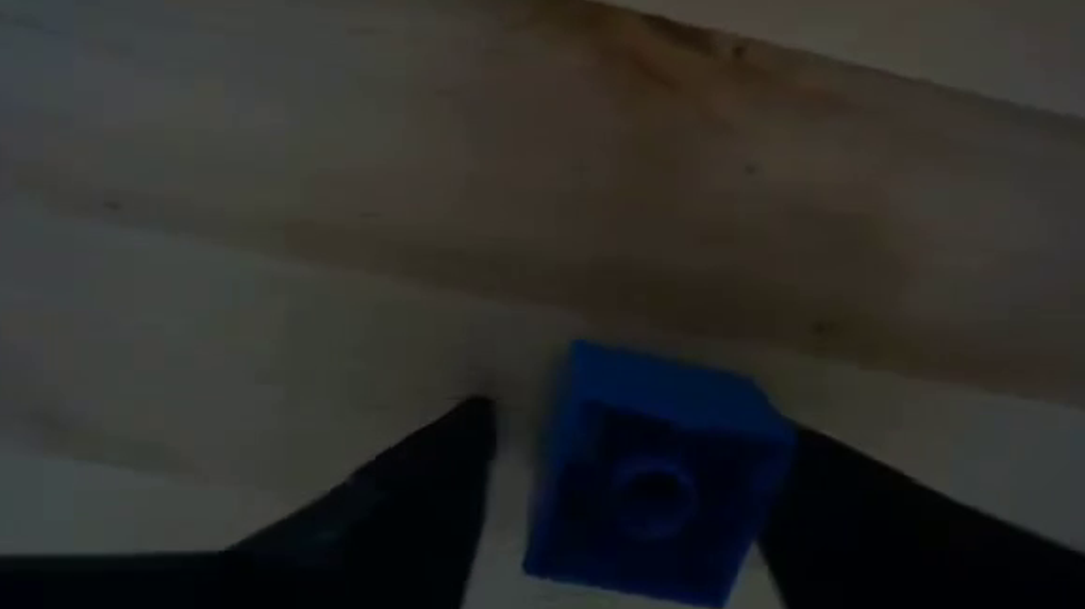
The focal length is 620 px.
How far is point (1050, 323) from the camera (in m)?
0.10
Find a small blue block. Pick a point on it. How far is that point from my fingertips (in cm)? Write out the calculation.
Where the fingertips would meet: pixel (621, 424), depth ≈ 10.9 cm
Small blue block: pixel (672, 440), depth ≈ 8.2 cm
Ahead = object depth - fingertip depth = 8.2 - 10.9 = -2.7 cm
Right of the fingertips ≈ 0.4 cm
Down from the fingertips ≈ -0.2 cm
Total distance = √(ahead² + right² + down²) = √((-2.7)² + 0.4² + (-0.2)²) = 2.7 cm
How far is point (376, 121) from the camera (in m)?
0.08
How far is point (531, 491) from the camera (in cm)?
10.7
